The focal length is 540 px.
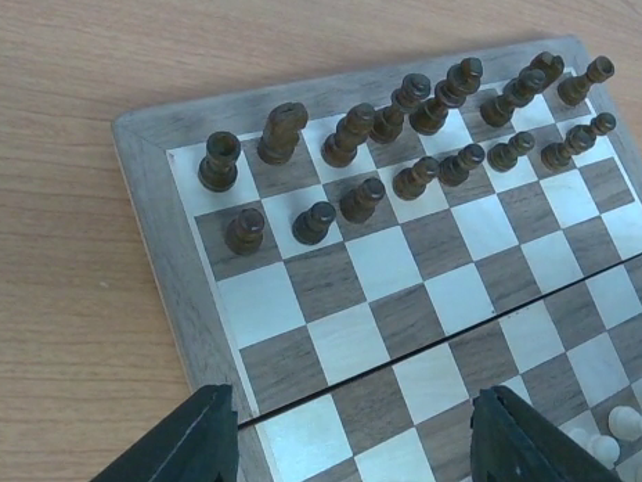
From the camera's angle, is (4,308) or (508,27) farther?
(508,27)

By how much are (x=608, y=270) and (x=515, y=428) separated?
25.4cm

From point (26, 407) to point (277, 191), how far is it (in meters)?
0.135

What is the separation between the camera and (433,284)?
258 mm

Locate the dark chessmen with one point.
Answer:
(367, 139)

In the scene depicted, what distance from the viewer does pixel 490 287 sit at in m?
0.267

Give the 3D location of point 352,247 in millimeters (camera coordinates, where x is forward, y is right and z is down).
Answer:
(253, 15, 3)

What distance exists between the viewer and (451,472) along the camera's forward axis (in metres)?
0.236

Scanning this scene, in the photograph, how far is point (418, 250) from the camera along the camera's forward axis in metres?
0.261

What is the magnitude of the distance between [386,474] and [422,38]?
249 mm

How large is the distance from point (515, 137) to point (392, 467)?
167 millimetres

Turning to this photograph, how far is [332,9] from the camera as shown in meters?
0.318

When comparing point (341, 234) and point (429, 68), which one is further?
point (429, 68)

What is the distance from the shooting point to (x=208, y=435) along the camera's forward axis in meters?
0.080

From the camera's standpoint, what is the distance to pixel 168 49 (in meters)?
0.282

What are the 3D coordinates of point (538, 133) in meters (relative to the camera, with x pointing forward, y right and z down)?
(0.303, 0.125, -0.062)

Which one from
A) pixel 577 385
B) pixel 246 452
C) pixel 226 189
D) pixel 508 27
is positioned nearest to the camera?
pixel 246 452

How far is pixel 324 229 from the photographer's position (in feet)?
0.760
